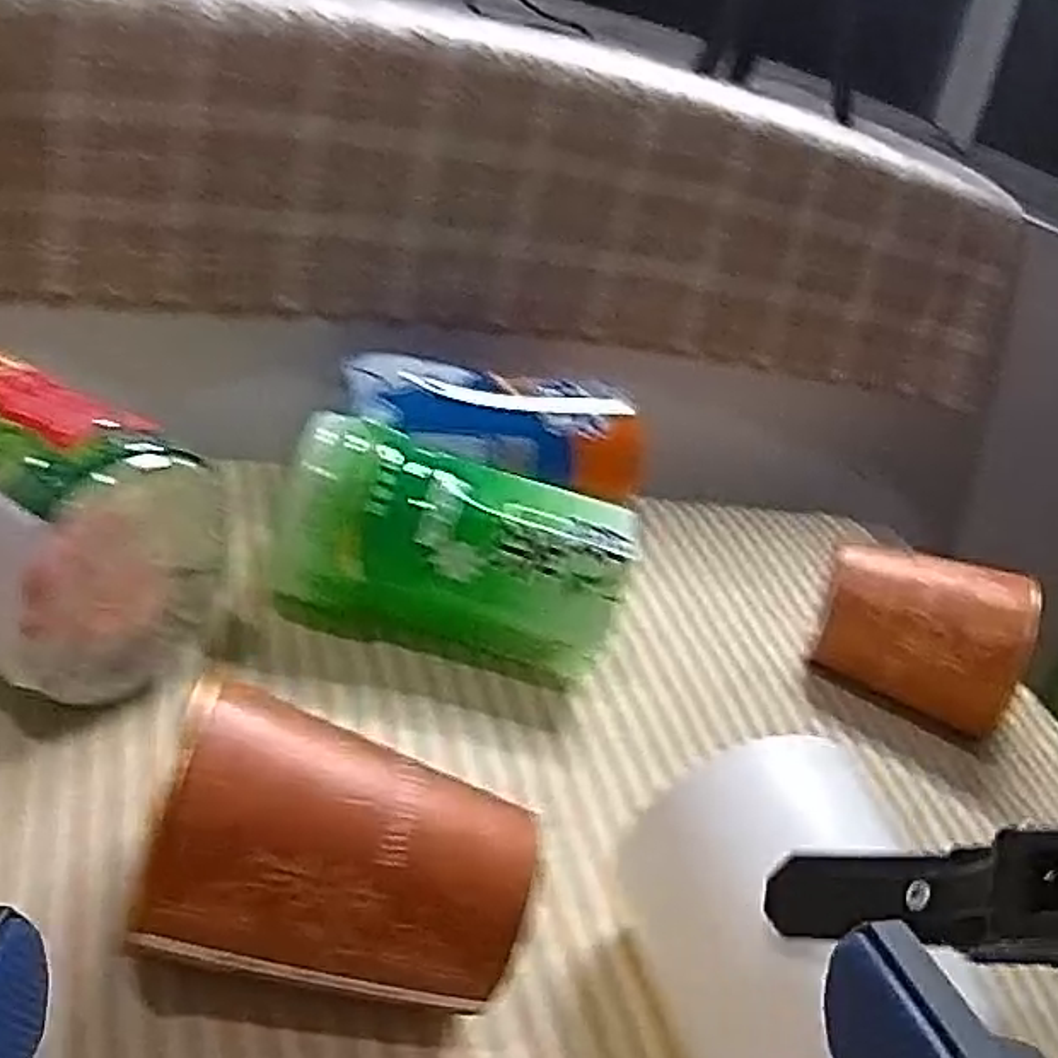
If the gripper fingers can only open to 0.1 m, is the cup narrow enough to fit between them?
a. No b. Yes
b

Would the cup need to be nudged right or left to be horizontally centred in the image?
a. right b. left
a

